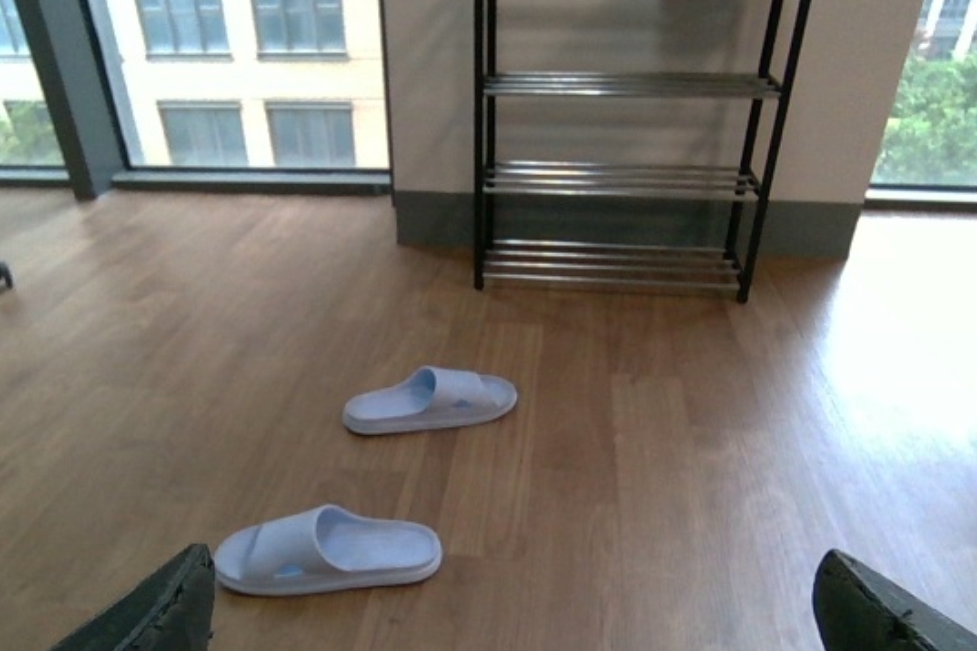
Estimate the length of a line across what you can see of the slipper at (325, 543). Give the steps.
True span ≈ 8.7 cm
Opposite edges: (322, 506), (330, 589)
Span in the image = sqrt((330 - 322)^2 + (589 - 506)^2) = 83 px
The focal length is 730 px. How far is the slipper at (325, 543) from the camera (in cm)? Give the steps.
Depth = focal length * true span / span in the image = 730 * 8.7 / 83 = 76.5 cm
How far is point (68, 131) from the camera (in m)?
1.771
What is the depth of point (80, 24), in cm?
171.5
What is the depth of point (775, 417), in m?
1.013
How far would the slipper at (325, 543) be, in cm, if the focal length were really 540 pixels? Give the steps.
Depth = focal length * true span / span in the image = 540 * 8.7 / 83 = 56.6 cm
